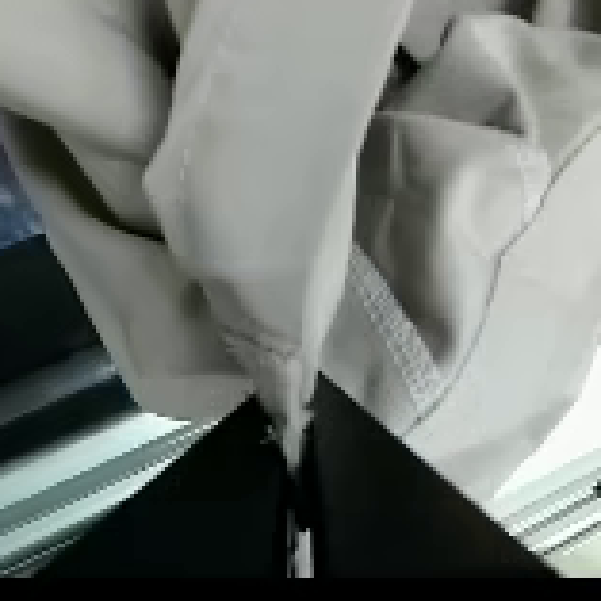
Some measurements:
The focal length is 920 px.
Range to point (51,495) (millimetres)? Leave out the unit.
292
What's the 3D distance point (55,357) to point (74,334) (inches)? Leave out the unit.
0.4
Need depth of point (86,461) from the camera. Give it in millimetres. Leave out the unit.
292
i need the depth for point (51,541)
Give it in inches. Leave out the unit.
11.7
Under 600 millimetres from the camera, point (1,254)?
yes
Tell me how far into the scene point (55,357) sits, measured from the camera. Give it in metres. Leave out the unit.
0.272
